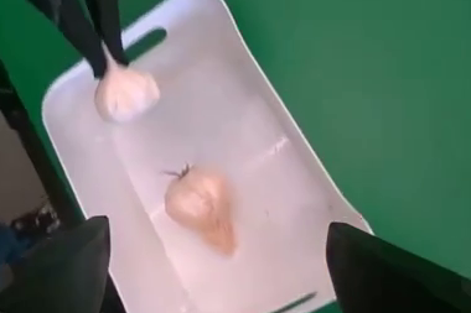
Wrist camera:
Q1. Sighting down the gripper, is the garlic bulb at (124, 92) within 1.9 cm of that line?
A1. No

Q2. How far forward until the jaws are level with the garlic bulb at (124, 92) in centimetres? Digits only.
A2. 10.5

